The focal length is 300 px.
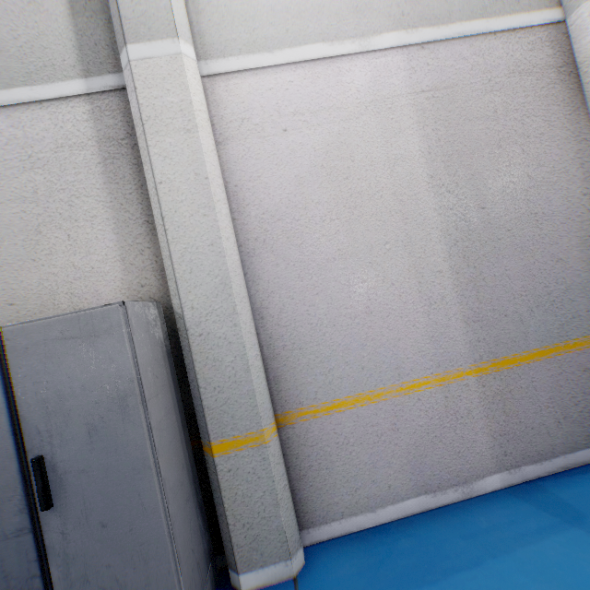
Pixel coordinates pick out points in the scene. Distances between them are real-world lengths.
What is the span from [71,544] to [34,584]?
0.28 metres

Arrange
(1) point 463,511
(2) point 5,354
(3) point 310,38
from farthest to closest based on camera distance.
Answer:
(3) point 310,38 → (1) point 463,511 → (2) point 5,354

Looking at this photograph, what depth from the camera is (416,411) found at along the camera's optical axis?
2525 millimetres

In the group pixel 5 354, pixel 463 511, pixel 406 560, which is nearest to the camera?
pixel 5 354

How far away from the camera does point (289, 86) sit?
255cm

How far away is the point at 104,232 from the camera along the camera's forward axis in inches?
93.8

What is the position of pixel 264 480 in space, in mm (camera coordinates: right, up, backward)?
(-228, -1371, -2178)

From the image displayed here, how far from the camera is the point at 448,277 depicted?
8.52ft

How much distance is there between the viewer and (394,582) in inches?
77.6

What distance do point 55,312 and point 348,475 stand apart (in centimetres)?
271

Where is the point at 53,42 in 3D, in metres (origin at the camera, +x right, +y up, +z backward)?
(-1.98, 2.06, -2.41)

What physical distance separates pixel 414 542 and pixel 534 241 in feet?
8.88

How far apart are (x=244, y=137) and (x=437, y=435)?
9.94 ft

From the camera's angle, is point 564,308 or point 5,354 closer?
point 5,354

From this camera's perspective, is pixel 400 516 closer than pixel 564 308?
Yes

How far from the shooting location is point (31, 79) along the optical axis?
93.9 inches

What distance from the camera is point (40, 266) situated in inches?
91.9

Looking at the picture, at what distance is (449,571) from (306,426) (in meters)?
1.29

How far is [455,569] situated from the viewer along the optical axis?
197 centimetres

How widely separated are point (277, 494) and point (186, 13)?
12.9 feet

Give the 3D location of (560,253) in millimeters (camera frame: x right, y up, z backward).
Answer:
(2425, 382, -2689)

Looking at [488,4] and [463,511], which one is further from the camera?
[488,4]

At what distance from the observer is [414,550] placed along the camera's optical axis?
2162mm
